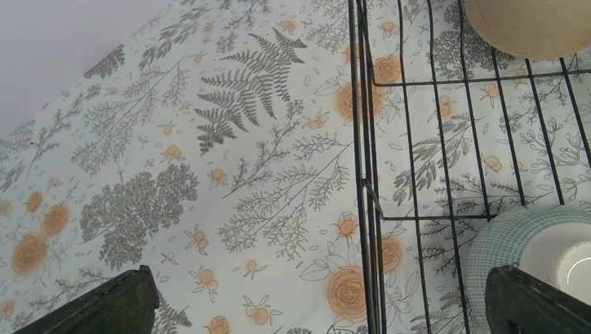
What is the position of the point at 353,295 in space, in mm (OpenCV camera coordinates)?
(47, 103, 285)

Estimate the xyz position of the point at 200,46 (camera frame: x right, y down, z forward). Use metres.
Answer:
(-0.107, -0.137, 0.402)

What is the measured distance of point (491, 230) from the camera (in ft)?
0.78

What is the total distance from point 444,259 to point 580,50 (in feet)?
0.67

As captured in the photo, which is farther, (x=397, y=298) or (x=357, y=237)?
(x=357, y=237)

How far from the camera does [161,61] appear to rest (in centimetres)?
40.7

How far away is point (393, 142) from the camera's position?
0.32 metres

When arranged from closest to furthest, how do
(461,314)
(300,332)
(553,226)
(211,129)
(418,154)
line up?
(553,226) → (461,314) → (300,332) → (418,154) → (211,129)

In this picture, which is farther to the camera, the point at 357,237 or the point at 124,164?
the point at 124,164

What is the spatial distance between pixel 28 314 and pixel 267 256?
0.24 m

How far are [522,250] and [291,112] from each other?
22.5cm

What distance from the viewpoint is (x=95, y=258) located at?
0.35m

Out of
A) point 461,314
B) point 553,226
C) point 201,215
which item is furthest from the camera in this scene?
point 201,215

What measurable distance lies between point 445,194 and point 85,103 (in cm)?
40.1

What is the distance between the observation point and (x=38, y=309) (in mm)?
348

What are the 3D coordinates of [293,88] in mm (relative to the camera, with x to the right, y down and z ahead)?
(-2, -80, 356)

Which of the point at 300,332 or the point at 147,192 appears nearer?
the point at 300,332

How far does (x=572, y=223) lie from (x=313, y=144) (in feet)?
0.67

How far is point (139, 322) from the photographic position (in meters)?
0.09

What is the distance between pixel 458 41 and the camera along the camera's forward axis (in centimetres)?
32.9

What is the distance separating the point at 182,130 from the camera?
0.37 meters

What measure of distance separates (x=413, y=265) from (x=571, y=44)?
0.21m

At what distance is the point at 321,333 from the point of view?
0.28m
